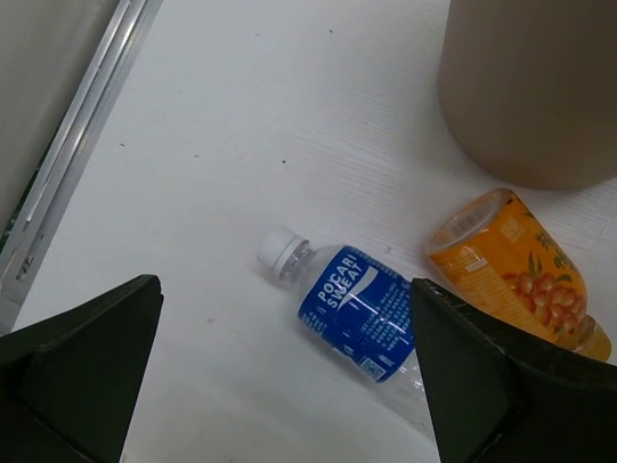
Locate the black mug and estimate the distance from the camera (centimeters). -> Not found.
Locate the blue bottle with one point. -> 355,313
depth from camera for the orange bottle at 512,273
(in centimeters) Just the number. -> 24.9
